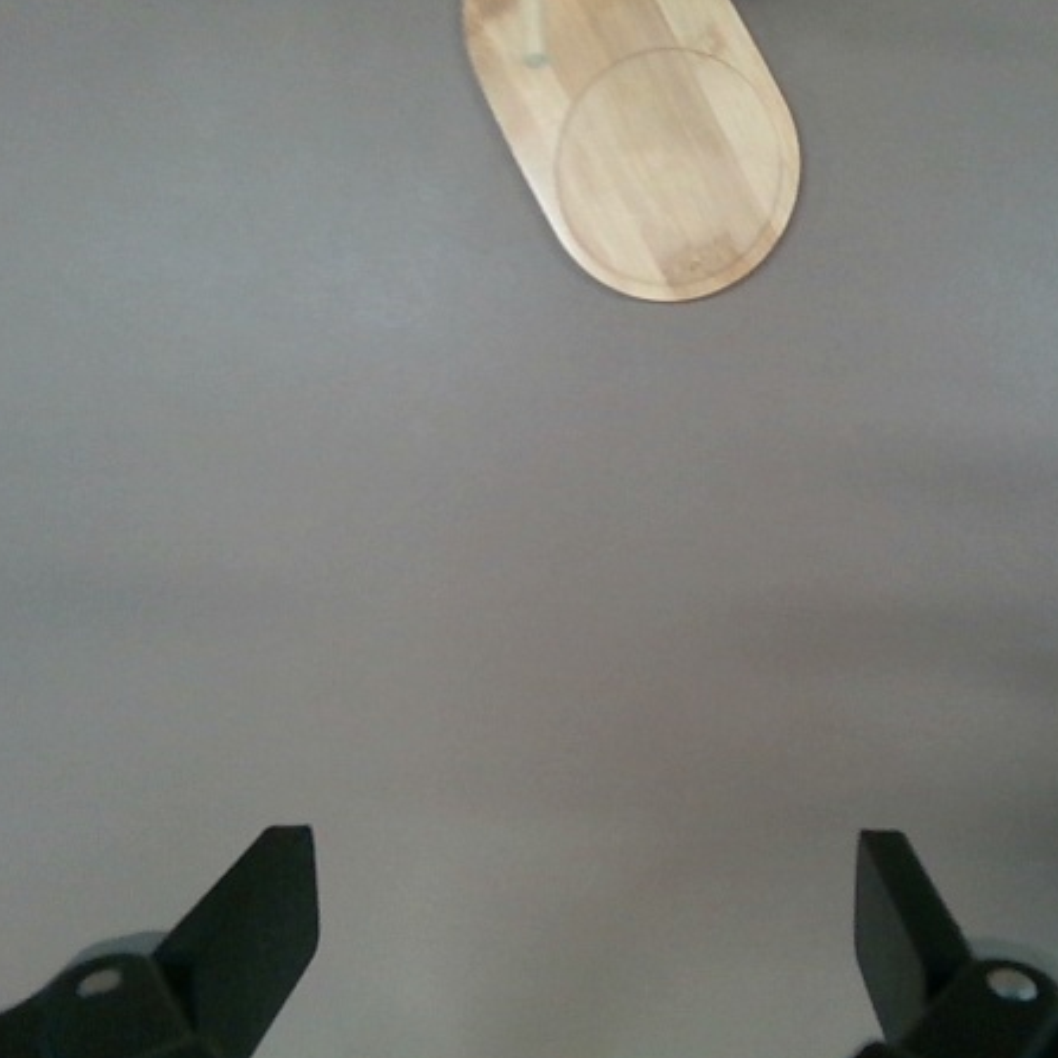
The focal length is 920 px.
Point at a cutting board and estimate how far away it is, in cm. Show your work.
Location: (639, 107)
Endpoints: (517, 163), (755, 45)
Size in the image = sqrt((755 - 517)^2 + (163 - 45)^2) = 266 px
True size ≈ 13.8 cm
Depth = focal length * true size / size in the image = 920 * 13.8 / 266 = 47.7 cm
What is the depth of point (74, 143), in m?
0.500
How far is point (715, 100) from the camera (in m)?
0.480
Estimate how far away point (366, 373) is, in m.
0.520
